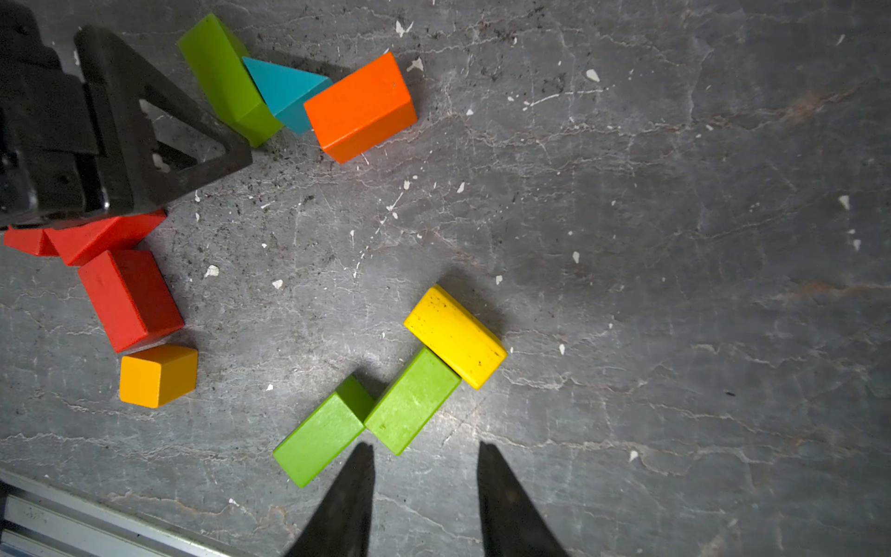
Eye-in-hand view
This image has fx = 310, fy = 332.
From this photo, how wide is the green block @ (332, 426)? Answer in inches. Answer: Edge to edge, the green block @ (332, 426) spans 1.1 inches.
